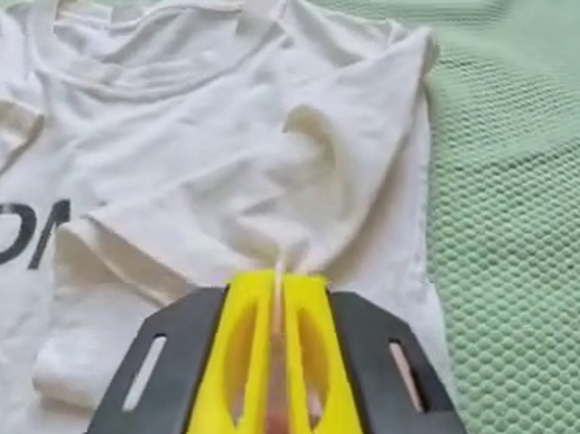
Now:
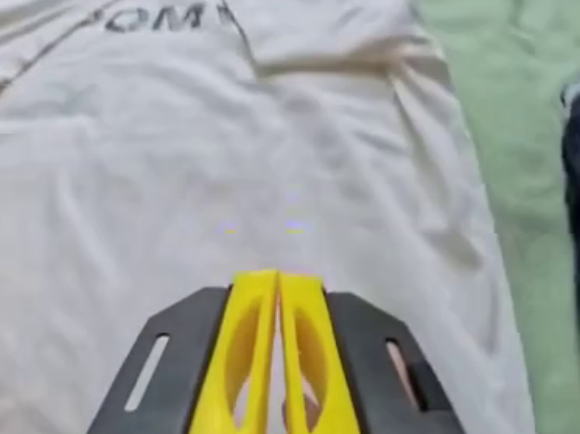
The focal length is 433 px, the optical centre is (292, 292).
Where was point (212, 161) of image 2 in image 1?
out of view
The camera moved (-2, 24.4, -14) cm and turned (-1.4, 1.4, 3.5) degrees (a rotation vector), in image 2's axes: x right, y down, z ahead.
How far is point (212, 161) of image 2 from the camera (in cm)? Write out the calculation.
In image 1: out of view, so can't triangulate
Depth by eye ≈ 29.1 cm
